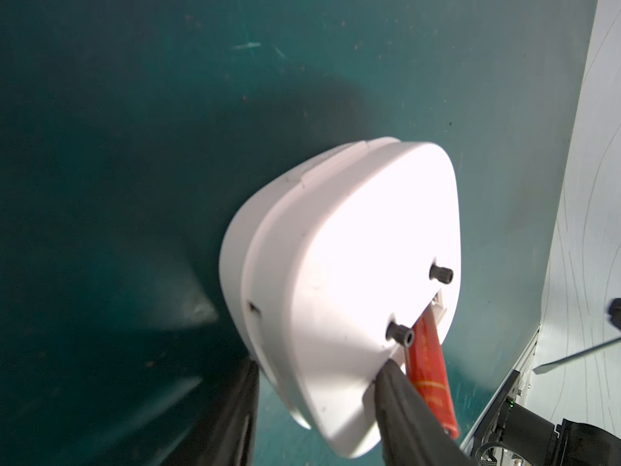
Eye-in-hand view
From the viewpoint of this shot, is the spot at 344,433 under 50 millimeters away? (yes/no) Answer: no
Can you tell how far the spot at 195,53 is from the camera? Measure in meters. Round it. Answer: 0.07 meters
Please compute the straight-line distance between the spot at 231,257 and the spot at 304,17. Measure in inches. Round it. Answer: 3 inches
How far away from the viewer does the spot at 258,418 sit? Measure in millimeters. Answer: 104 millimeters
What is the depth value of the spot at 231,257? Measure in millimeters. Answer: 77 millimeters
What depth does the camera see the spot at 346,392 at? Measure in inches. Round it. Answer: 3 inches
